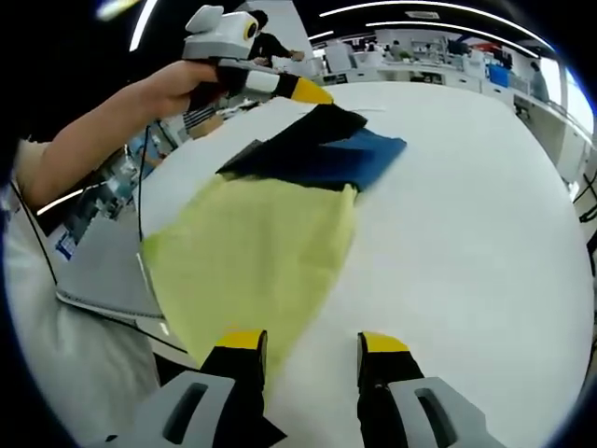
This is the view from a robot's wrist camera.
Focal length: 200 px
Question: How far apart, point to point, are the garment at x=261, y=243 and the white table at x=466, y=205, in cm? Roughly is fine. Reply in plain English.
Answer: Straight line: 23 centimeters.

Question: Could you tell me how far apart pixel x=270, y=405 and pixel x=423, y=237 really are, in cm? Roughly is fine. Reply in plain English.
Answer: Roughly 18 centimeters in a straight line.

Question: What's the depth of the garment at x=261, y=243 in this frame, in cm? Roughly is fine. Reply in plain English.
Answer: The depth is 21 centimeters.

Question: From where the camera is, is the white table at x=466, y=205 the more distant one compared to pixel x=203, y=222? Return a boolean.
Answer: False

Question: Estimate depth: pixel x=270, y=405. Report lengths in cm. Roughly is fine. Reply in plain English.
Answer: That's 10 centimeters.

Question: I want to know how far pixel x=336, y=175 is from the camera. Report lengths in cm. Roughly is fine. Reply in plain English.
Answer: About 23 centimeters.

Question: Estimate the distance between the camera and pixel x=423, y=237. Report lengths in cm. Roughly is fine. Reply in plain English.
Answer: I'd estimate 15 centimeters.

